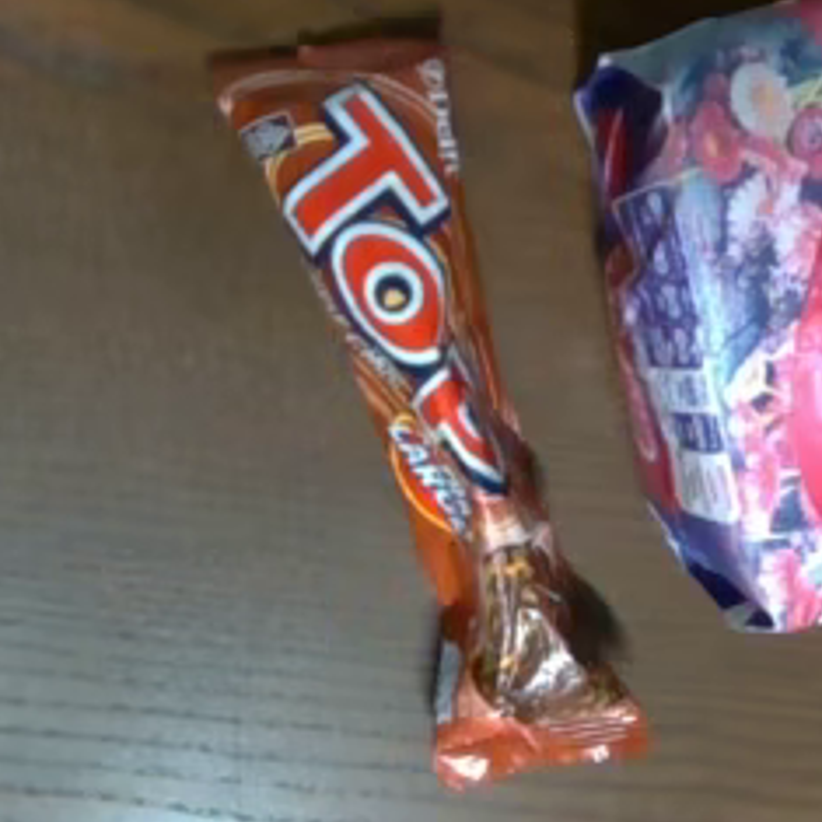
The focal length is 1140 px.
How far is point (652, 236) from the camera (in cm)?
23.1
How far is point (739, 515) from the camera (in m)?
0.239
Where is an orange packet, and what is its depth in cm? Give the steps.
Position in the image: (334, 106)
Edges: (321, 48), (537, 765)
Span in pixels = sqrt((537 - 321)^2 + (765 - 48)^2) = 749 px
Actual span: about 16.9 cm
Depth = focal length * actual span / span in pixels = 1140 * 16.9 / 749 = 25.7 cm
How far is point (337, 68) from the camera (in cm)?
24.4
